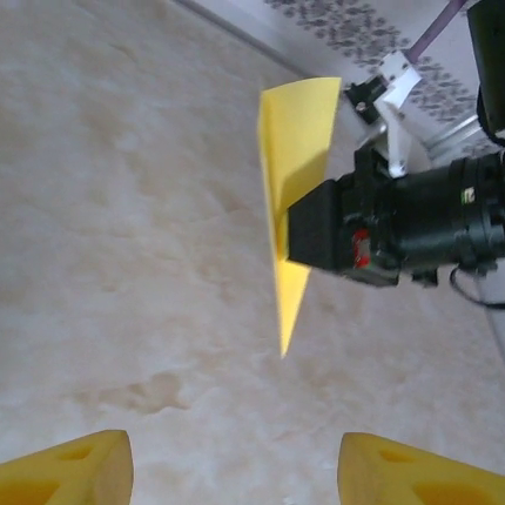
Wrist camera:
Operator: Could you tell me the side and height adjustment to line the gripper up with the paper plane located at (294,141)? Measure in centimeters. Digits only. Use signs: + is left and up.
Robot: -3.9, 2.3
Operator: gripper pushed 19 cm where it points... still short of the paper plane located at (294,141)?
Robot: yes
